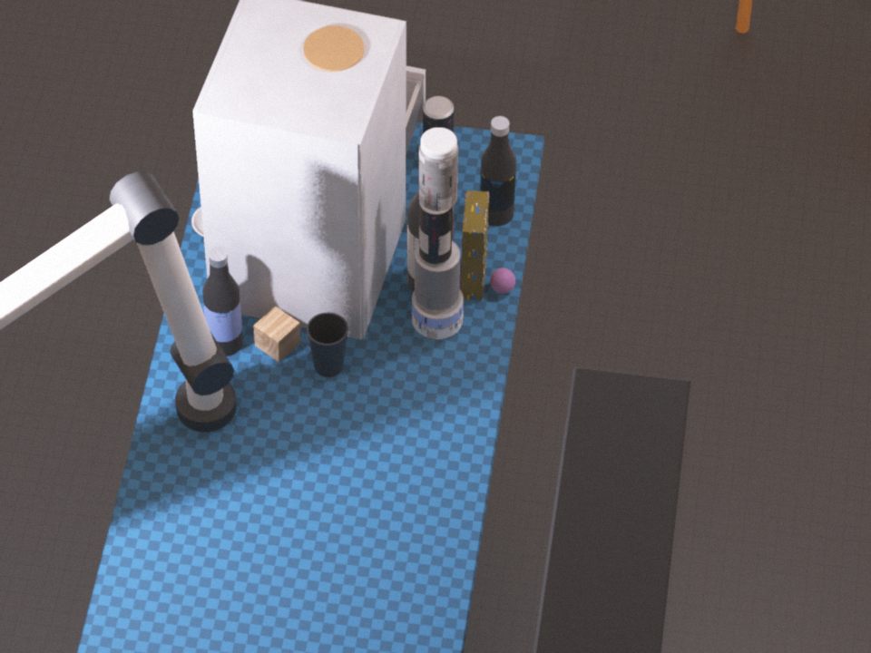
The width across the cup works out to 0.06 metres.
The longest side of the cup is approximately 0.11 metres.
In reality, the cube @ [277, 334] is 0.07 metres wide.
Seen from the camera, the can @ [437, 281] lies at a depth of 4.72 metres.
